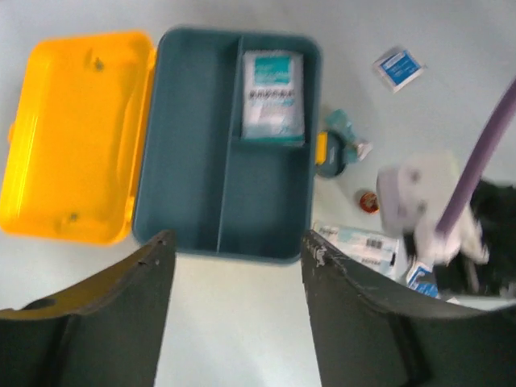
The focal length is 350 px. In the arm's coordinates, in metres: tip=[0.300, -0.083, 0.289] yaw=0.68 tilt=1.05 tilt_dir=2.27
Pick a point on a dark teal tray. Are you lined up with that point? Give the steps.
Dark teal tray: at (226, 185)
Where the gripper would land if lowered vertically: (248, 248)
Error right in the picture ≈ -0.020 m
Error up in the picture ≈ 0.058 m
Picture right, in the arm's axes = (cos(yaw), sin(yaw)) = (cos(0.68), sin(0.68)) = (0.778, 0.629)
Picture up, in the arm's axes = (-sin(yaw), cos(yaw)) = (-0.629, 0.778)
Move = error right · picture right + error up · picture up = -0.020 · (0.778, 0.629) + 0.058 · (-0.629, 0.778) = (-0.052, 0.033) m
New position = tip + move = (0.300, -0.083) + (-0.052, 0.033) = (0.248, -0.050) m
Distance to move = √((-0.052)² + 0.033²) = 0.062 m
Lined up (within 0.02 m)? 0.062 ≥ 0.02, so no
